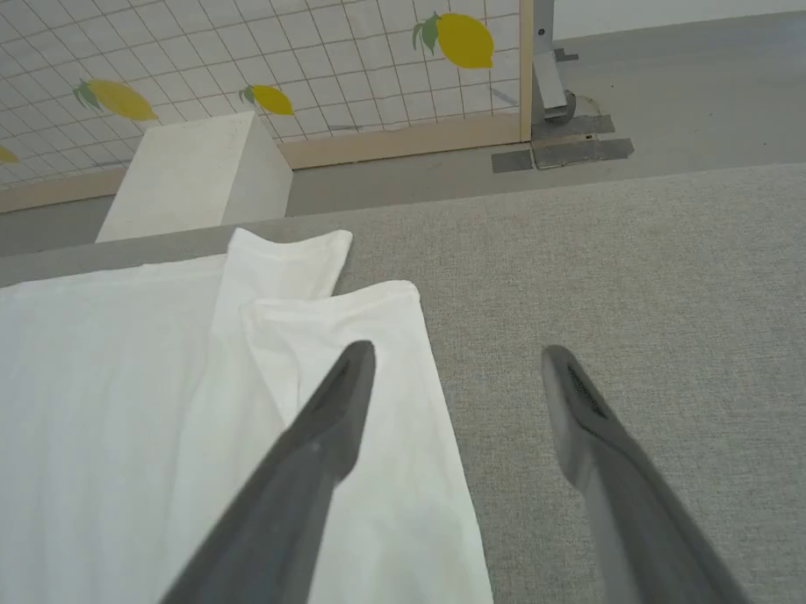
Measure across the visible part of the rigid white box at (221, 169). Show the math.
True size ≈ 27.2 cm
Edges: (121, 184), (285, 161)
Size in the image = √((285 - 121)² + (184 - 161)²) = 166 px
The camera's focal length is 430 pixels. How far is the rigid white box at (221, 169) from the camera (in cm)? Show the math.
Distance from the camera = focal length × true size / size in the image = 430 × 27.2 / 166 = 70.5 cm
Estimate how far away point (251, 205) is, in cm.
71.0
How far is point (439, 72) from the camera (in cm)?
67.6
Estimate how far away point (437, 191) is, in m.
0.775
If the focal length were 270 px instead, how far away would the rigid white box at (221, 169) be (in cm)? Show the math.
Distance from the camera = focal length × true size / size in the image = 270 × 27.2 / 166 = 44.2 cm
